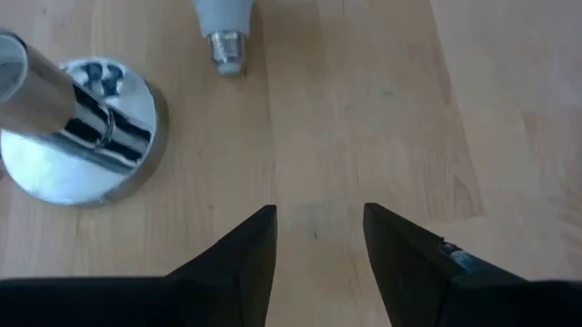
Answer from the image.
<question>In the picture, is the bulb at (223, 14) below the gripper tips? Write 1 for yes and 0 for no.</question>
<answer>0</answer>
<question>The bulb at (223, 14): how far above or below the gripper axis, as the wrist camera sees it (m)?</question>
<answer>up 0.082m</answer>
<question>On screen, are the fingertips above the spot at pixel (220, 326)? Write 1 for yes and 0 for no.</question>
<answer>1</answer>
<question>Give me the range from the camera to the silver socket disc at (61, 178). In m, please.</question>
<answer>0.179m</answer>
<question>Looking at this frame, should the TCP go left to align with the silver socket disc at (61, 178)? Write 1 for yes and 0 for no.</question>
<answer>1</answer>
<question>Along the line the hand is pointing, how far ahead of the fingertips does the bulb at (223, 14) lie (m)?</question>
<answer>0.106m</answer>
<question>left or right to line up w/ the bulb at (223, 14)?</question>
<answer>left</answer>
